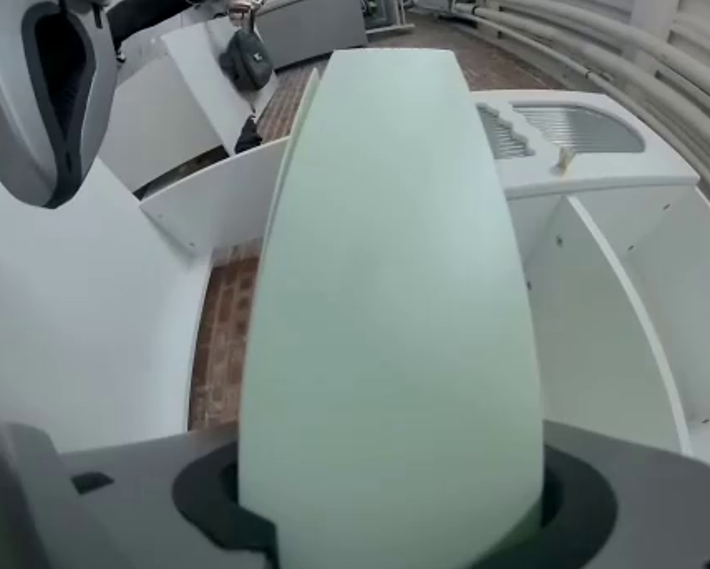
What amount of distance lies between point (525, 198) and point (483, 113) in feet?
0.72

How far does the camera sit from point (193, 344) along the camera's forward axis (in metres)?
0.58

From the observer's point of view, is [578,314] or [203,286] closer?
[578,314]

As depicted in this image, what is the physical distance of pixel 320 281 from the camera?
6.0cm

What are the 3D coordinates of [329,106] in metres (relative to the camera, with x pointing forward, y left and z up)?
(0.091, 0.012, 0.072)

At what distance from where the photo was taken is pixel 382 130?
0.08 meters

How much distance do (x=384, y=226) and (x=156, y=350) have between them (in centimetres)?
73.1

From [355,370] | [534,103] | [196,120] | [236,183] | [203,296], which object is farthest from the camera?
[196,120]

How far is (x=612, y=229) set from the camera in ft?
0.99

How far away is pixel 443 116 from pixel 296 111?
1577 millimetres

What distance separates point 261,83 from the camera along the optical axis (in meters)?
1.14

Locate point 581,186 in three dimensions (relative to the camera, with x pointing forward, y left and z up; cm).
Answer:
(23.1, -28.1, 12.7)

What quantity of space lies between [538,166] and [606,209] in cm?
15.2

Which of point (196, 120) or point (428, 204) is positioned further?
point (196, 120)

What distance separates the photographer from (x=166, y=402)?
0.50 meters

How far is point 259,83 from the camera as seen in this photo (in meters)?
1.13

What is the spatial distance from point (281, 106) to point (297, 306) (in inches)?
71.82

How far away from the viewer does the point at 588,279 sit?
226 mm

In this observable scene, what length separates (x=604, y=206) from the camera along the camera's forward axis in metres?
0.26

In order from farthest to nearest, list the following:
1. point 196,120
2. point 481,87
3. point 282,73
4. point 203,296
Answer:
point 282,73 > point 481,87 > point 196,120 > point 203,296

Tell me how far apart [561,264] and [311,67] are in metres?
2.51

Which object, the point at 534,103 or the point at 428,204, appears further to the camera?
the point at 534,103

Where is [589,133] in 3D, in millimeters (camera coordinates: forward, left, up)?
(278, -386, 262)
